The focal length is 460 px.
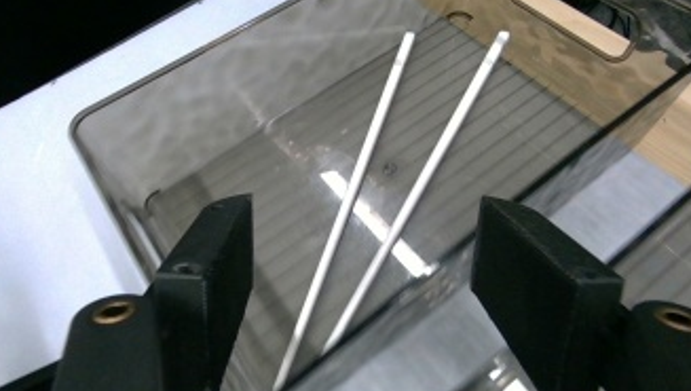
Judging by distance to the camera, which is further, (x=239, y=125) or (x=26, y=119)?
(x=26, y=119)

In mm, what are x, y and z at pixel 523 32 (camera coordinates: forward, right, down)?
(300, 113, -104)

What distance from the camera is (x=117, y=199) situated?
0.190 metres

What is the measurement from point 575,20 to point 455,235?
0.148 meters

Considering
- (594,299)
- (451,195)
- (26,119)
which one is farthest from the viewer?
(26,119)

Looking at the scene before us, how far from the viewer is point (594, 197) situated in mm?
255

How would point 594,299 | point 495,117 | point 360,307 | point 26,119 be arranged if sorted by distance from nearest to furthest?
point 594,299
point 360,307
point 495,117
point 26,119

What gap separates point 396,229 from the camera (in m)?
0.250

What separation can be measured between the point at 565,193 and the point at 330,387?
144mm

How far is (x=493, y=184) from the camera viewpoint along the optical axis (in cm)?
26.2

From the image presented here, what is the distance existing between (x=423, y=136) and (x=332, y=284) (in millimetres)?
106

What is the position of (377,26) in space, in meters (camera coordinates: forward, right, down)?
(0.294, 0.020, -0.108)

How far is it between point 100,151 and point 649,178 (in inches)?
11.30

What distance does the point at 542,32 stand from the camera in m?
0.290

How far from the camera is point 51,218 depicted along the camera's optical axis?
266 millimetres

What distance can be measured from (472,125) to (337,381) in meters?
0.168

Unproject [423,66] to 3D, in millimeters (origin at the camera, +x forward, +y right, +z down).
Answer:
(306, 51, -85)

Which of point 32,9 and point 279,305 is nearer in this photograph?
point 279,305

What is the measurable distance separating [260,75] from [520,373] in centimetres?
20.1

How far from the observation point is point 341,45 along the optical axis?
11.20 inches

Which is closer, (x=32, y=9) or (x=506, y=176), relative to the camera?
(x=506, y=176)

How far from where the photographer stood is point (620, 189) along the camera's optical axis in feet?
0.841

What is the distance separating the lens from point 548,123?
0.280 m
